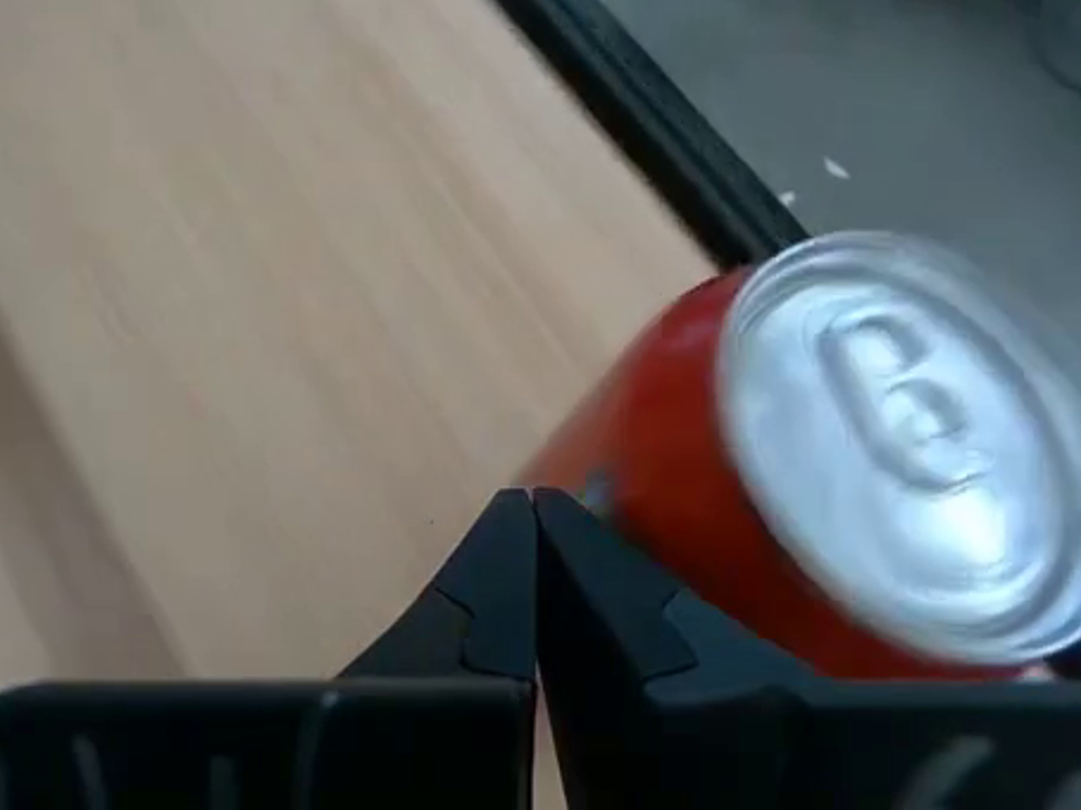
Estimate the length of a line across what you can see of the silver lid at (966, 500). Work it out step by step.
Real size ≈ 5.9 cm
Endpoints: (771, 262), (1077, 636)
Size in the image = √((1077 - 771)² + (636 - 262)²) = 483 px
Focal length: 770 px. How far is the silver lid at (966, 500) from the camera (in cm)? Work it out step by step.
Depth = focal length · real size / size in the image = 770 · 5.9 / 483 = 9.4 cm
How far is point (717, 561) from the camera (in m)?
0.093
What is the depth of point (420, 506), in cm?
20.1
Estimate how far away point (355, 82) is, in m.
0.258
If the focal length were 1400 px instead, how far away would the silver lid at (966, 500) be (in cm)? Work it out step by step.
Depth = focal length · real size / size in the image = 1400 · 5.9 / 483 = 17.1 cm
